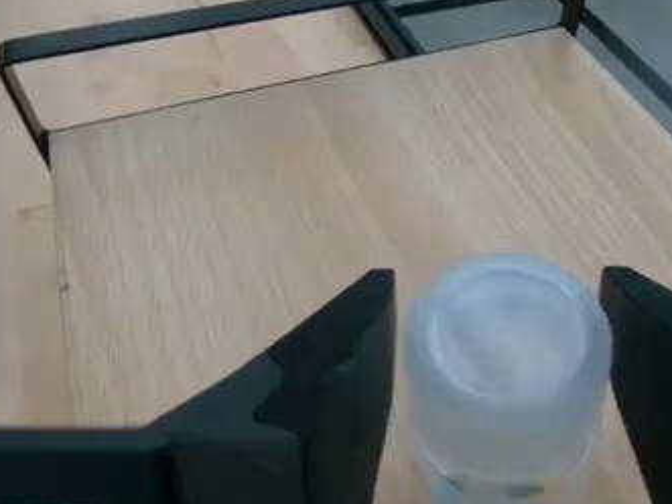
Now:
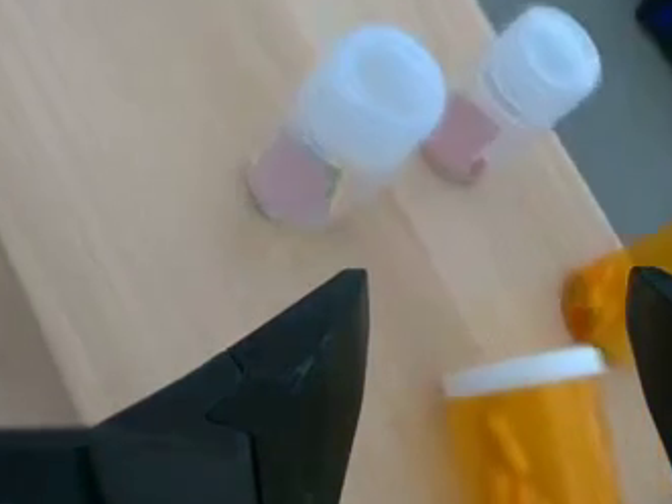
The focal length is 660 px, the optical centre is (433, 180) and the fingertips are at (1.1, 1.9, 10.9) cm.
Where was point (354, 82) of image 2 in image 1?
[450, 354]
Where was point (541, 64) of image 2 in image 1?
out of view
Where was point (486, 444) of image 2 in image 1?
out of view
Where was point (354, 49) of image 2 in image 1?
[445, 304]
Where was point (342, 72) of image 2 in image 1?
[433, 340]
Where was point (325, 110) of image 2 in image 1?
[429, 419]
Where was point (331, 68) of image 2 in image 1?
[419, 340]
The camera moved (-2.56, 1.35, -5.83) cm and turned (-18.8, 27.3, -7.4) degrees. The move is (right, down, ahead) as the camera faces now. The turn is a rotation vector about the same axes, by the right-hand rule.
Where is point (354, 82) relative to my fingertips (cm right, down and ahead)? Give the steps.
In image 1: (450, 354)
Lens distortion: small
With the camera's turn undone = (450, 354) rotated by (18.8, -27.3, 7.4) degrees = (106, 116)
Parallax in x = 106 - 354 = -248 px
Pixels from centre = 106 - 433 = -327 px
Depth = (focal length * move right - pixels from centre * move ahead) / parallax = (660 * (-2.56) - (-327) * (-5.83)) / (-248) = (-1689.6 - 1906.41) / (-248) = -3596.01 / (-248) = 14.5 cm
Right of the camera = (x - centre x) * depth / focal length = (354 - 433) * 14.5 / 660 = -1.7 cm
Down from the camera = (y - centre y) * depth / focal length = (82 - 180) * 14.5 / 660 = -2.2 cm
From the fingertips = (right, down, depth) - fingertips = (-1.7, -2.2, 14.5) - (1.1, 1.9, 10.9) = (-2.8, -4.1, 3.6) cm
Would the fingertips close on that exact spot? no
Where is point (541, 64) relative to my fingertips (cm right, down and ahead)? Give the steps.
In image 1: out of view, so can't triangulate
Estimated depth ~ 18.7 cm
Right of the camera = (x - centre x) * depth / focal length = (541 - 433) * 18.7 / 660 = 3.1 cm
Down from the camera = (y - centre y) * depth / focal length = (64 - 180) * 18.7 / 660 = -3.3 cm
From the fingertips = (right, down, depth) - fingertips = (3.1, -3.3, 18.7) - (1.1, 1.9, 10.9) = (2.0, -5.2, 7.8) cm
Would the fingertips close on that exact spot? no
